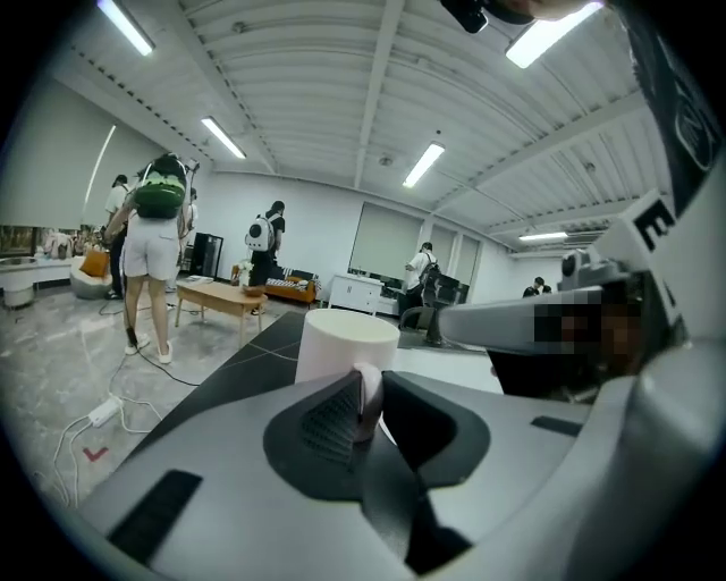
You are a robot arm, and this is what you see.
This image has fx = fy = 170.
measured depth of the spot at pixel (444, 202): 3.3 metres
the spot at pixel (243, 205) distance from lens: 3.2 metres
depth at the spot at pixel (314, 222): 3.6 metres
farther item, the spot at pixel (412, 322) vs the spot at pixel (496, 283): the spot at pixel (496, 283)
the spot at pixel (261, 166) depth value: 3.0 metres
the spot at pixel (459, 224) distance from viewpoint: 3.8 metres
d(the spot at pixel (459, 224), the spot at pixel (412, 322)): 3.2 metres
